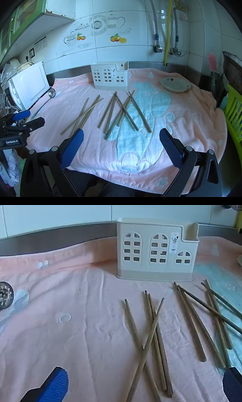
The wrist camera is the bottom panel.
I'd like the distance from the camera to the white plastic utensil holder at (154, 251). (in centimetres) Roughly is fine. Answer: 43
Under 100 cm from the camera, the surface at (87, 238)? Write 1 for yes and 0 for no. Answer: 1
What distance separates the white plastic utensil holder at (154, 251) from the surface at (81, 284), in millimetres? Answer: 188
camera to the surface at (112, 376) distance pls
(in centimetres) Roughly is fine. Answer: 25
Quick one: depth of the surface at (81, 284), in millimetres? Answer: 458
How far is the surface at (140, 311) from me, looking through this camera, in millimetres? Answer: 370
